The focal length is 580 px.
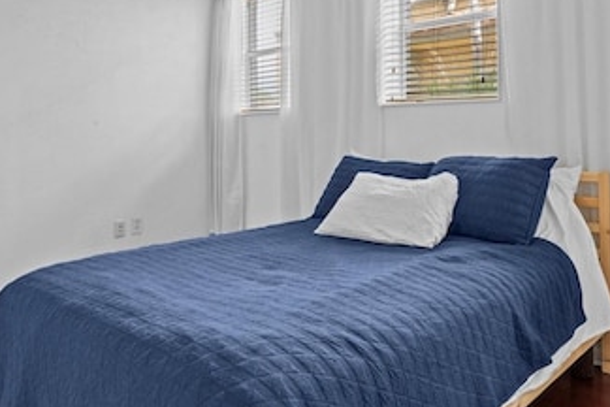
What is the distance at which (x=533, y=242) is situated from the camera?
2401 mm

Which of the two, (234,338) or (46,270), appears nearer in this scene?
(234,338)

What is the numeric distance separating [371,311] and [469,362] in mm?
312

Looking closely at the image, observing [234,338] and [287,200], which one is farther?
[287,200]

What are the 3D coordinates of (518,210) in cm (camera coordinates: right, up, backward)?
(89, -2, -240)

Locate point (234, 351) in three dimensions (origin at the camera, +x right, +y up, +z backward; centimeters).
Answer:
(-15, -32, -132)

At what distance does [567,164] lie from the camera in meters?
2.67

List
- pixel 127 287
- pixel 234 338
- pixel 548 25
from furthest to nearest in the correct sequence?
pixel 548 25, pixel 127 287, pixel 234 338

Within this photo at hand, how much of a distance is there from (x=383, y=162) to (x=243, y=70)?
75.6 inches

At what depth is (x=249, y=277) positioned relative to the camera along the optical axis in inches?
77.0

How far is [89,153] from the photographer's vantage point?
4.05 meters

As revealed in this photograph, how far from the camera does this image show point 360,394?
1.32m

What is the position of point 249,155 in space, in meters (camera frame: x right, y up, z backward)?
(-0.42, 0.38, -4.49)

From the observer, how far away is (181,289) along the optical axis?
1791mm

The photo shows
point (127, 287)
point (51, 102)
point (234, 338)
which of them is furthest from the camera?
point (51, 102)

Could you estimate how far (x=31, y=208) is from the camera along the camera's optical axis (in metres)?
3.83

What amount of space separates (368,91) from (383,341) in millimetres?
2298

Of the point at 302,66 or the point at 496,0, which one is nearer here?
the point at 496,0

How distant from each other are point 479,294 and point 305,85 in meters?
2.39

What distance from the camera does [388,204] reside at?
2.57 m

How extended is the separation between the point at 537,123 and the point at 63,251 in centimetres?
310

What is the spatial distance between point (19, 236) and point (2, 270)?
22cm

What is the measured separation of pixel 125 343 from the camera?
1454 mm
